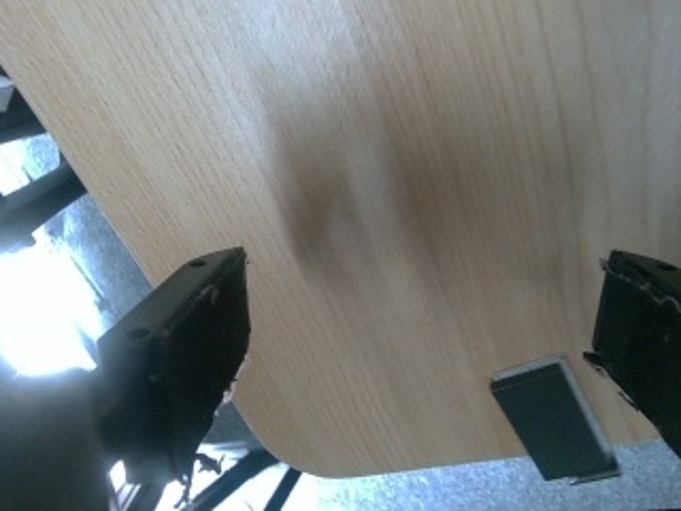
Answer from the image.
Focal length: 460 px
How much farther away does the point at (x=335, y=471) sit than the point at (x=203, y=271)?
0.09 m
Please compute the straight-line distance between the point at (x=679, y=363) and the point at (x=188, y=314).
0.08 m
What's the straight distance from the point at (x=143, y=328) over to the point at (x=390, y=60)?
0.07 m
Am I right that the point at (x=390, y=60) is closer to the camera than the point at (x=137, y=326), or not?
nope
